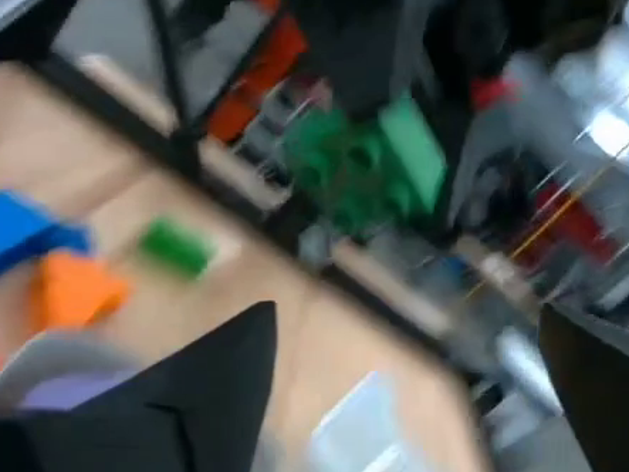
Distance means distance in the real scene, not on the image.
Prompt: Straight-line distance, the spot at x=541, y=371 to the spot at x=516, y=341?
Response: approx. 0.170 m

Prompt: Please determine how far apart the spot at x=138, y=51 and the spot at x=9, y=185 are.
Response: approx. 3.093 m

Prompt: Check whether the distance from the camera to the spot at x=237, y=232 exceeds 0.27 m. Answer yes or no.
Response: yes

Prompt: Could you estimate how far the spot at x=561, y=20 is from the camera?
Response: approx. 0.173 m

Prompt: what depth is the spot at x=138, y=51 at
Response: approx. 3.137 m

